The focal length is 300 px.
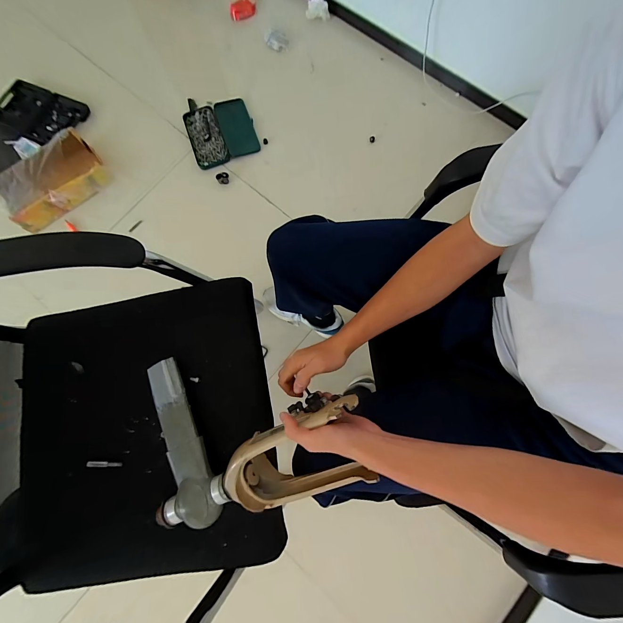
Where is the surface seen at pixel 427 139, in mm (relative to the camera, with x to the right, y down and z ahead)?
(429, -635, 1111)

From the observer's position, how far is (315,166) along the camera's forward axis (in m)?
1.122

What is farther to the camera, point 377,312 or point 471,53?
point 471,53

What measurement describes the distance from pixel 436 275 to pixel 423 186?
0.894 m

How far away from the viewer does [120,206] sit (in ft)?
3.674

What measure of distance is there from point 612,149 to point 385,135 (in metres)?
1.078

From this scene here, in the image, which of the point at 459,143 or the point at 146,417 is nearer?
the point at 146,417

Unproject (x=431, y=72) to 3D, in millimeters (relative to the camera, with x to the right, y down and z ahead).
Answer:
(457, -910, 1146)

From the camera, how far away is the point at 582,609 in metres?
0.301

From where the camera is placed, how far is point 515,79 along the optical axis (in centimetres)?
98.9

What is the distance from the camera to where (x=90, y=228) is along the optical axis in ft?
3.681

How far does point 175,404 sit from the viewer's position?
489 millimetres

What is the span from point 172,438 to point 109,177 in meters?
0.994

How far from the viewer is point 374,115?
1.143 m

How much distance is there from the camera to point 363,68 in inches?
46.21

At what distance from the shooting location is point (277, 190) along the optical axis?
44.27 inches

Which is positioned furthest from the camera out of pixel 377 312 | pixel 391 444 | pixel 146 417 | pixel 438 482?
pixel 146 417

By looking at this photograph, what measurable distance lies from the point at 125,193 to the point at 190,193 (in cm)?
24.9

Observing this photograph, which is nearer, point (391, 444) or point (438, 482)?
point (438, 482)

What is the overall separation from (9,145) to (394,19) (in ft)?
4.735

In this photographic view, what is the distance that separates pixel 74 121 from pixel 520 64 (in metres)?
1.570

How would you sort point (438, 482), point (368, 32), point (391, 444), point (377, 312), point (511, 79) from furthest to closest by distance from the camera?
point (368, 32) → point (511, 79) → point (377, 312) → point (391, 444) → point (438, 482)

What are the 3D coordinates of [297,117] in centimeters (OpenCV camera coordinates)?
(-5.2, -72.6, 112.5)
